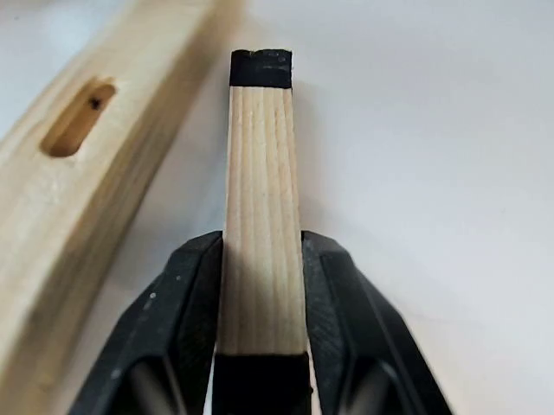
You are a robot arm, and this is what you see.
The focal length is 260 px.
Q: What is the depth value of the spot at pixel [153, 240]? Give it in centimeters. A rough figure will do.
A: 10 centimeters.
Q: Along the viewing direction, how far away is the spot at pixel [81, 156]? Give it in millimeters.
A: Somewhere near 82 millimeters.
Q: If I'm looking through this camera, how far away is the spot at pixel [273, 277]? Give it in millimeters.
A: I'd estimate 84 millimeters.
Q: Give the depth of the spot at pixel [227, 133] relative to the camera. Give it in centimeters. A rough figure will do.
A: 12 centimeters.
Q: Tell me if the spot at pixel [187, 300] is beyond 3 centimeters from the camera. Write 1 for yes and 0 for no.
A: 1
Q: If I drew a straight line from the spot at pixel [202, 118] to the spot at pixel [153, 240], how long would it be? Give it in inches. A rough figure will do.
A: That's roughly 2 inches.
